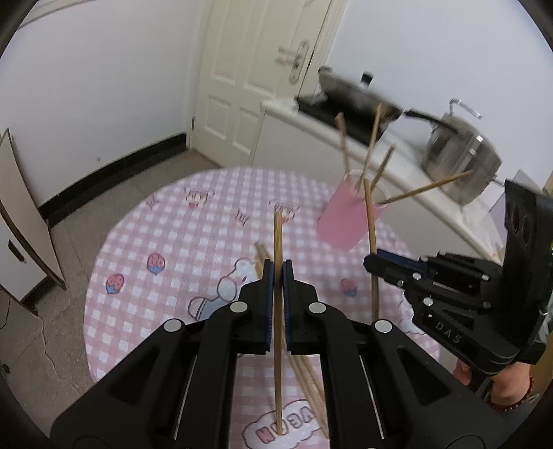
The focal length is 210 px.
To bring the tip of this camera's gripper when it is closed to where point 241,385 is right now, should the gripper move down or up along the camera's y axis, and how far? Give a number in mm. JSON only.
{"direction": "down", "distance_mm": 147}

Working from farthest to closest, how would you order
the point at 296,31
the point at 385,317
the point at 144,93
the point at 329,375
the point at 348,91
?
the point at 144,93
the point at 296,31
the point at 348,91
the point at 385,317
the point at 329,375

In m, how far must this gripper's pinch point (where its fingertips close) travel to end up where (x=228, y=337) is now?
0.071

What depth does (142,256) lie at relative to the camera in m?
0.239

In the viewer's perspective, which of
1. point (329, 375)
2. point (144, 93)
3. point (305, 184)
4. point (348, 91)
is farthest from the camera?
point (144, 93)

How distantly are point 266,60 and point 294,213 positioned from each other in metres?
1.017

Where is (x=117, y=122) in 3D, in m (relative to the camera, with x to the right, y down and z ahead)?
(-1.053, -0.599, 1.017)

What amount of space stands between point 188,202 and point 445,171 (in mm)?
694

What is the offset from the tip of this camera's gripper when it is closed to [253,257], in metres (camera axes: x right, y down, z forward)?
(-0.034, 0.026, 0.160)

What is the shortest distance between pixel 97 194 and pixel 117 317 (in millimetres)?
1394

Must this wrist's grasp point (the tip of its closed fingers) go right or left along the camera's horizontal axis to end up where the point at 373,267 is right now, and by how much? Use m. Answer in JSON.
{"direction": "right", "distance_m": 0.078}

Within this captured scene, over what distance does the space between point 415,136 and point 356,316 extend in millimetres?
867

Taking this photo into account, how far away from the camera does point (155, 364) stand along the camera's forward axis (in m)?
0.045

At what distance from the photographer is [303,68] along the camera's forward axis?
876mm

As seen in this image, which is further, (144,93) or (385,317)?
(144,93)

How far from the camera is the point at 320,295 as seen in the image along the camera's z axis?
0.900 ft

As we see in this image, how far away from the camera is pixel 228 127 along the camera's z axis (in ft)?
4.417

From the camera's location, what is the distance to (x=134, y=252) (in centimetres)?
23.9

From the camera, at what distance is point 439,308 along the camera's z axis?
0.090 meters

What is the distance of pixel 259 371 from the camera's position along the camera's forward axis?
18.5 cm

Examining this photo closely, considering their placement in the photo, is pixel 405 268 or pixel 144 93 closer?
pixel 405 268

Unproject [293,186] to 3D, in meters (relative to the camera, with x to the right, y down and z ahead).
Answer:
(0.032, -0.054, 0.430)

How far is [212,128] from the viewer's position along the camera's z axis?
4.698 feet

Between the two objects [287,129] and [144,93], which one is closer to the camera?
[287,129]

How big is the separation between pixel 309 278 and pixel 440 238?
0.442m

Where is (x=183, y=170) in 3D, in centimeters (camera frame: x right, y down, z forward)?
(-69.3, -31.2, 144.8)

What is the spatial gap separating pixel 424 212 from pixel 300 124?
412 millimetres
